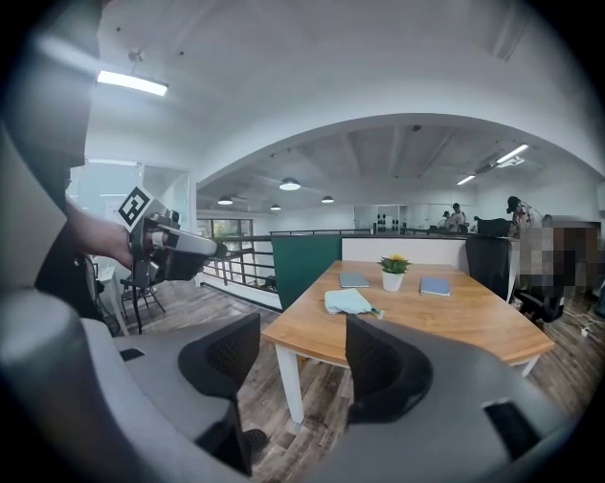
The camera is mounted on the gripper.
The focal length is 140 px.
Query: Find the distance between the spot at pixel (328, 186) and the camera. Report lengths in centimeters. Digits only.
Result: 534.9
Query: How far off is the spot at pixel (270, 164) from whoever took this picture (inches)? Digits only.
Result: 151.9
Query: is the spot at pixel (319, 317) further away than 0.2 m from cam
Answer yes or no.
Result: Yes
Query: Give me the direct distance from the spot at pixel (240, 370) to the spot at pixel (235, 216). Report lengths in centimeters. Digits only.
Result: 626.6
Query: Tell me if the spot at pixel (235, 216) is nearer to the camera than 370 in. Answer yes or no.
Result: Yes
